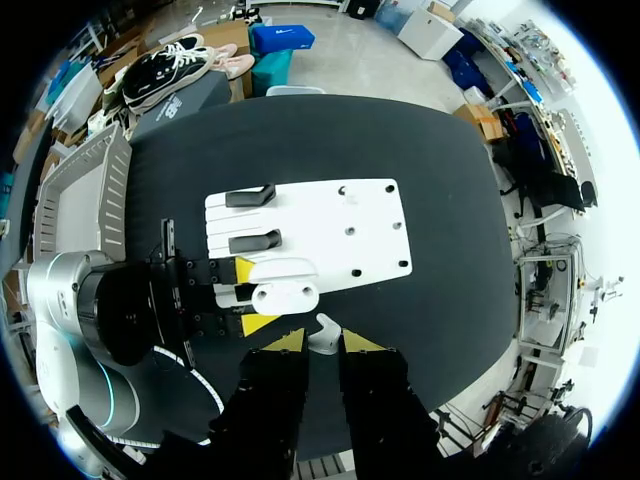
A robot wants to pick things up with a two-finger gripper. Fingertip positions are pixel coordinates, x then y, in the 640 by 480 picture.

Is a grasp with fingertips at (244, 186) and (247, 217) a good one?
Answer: Yes

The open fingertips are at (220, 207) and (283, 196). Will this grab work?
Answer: Yes

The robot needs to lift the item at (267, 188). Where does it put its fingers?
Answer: [[250, 186], [253, 215]]

